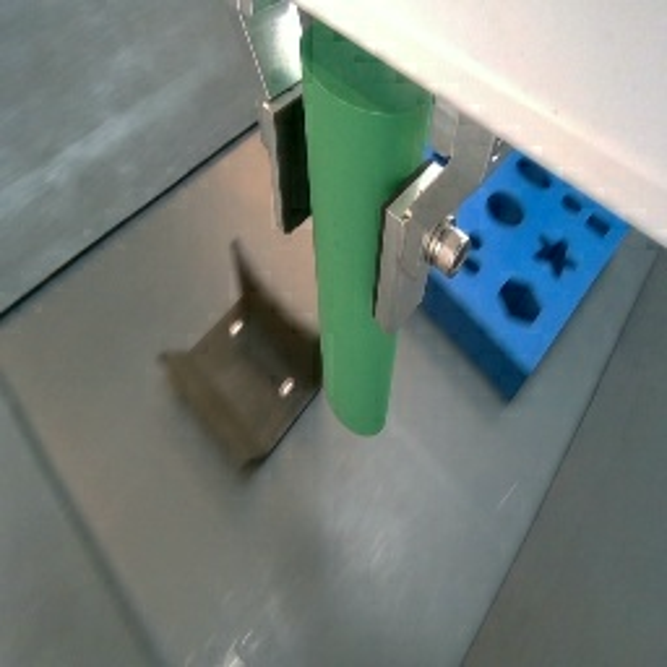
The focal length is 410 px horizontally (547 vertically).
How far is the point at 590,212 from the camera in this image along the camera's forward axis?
463 millimetres

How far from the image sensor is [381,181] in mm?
117

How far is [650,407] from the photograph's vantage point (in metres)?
0.382

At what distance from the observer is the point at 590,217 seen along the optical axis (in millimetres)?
464

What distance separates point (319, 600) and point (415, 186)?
0.302 meters

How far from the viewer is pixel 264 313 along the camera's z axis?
41.4 centimetres

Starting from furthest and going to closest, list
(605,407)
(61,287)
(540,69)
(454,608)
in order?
(61,287) > (605,407) > (454,608) > (540,69)

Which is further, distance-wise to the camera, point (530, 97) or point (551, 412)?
point (551, 412)

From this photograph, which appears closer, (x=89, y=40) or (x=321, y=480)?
(x=321, y=480)

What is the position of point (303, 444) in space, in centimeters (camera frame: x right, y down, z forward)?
(-2.2, 8.1, 39.3)

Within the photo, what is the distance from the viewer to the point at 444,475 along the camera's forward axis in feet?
1.261

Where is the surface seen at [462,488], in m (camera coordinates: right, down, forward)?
(0.128, 0.109, 0.380)

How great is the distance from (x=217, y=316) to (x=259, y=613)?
23.0 cm

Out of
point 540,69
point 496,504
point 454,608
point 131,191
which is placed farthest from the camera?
point 131,191

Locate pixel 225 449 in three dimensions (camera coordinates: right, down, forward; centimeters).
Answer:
(-9.6, 8.3, 38.8)

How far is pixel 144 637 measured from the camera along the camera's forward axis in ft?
1.053

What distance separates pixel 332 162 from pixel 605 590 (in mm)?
347

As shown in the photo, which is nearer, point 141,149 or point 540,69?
point 540,69

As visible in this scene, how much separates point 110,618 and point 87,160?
374 millimetres

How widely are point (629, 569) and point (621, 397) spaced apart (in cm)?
13.2

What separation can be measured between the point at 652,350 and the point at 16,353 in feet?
2.168

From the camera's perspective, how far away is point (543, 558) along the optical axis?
1.102 feet

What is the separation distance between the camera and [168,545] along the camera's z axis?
351mm
